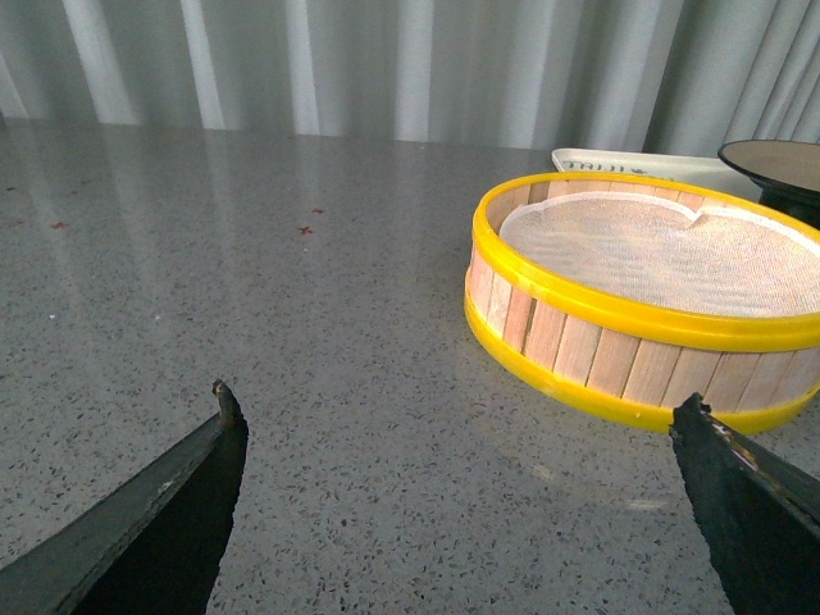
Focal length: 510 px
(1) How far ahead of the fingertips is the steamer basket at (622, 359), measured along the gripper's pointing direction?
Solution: Estimated 4.8 inches.
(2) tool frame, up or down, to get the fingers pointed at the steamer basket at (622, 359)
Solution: It's down in the gripper's frame.
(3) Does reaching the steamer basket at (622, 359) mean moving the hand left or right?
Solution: I'd say right.
